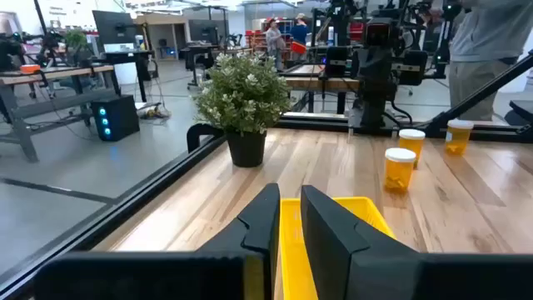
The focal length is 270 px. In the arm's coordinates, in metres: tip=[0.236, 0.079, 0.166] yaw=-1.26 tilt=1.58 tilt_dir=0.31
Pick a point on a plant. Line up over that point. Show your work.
Plant: pixel (241, 101)
Spot straight below the gripper: below the picture
Offset right in the picture ≈ -0.058 m
Offset up in the picture ≈ 0.374 m
Picture right, in the arm's axes = (cos(yaw), sin(yaw)) = (cos(-1.26), sin(-1.26)) = (0.306, -0.952)
Picture up, in the arm's axes = (-sin(yaw), cos(yaw)) = (0.952, 0.306)
Move = offset right × picture right + offset up × picture up = -0.058 × (0.306, -0.952) + 0.374 × (0.952, 0.306) = (0.338, 0.170) m
Target = tip + move = (0.236, 0.079) + (0.338, 0.170) = (0.574, 0.249) m
Length of the move = √(0.338² + 0.170²) = 0.378 m
Lined up before the move (within 0.02 m)? 0.378 ≥ 0.02, so no
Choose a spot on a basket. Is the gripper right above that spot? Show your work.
Basket: pixel (298, 284)
Spot straight below the gripper: below the picture
Offset right in the picture ≈ 0.013 m
Offset up in the picture ≈ 0.125 m
Picture right, in the arm's axes = (cos(yaw), sin(yaw)) = (cos(-1.26), sin(-1.26)) = (0.306, -0.952)
Picture up, in the arm's axes = (-sin(yaw), cos(yaw)) = (0.952, 0.306)
Move = offset right × picture right + offset up × picture up = 0.013 × (0.306, -0.952) + 0.125 × (0.952, 0.306) = (0.123, 0.026) m
Target = tip + move = (0.236, 0.079) + (0.123, 0.026) = (0.359, 0.105) m
Length of the move = √(0.123² + 0.026²) = 0.126 m
Lined up (within 0.02 m)? 0.126 ≥ 0.02, so no
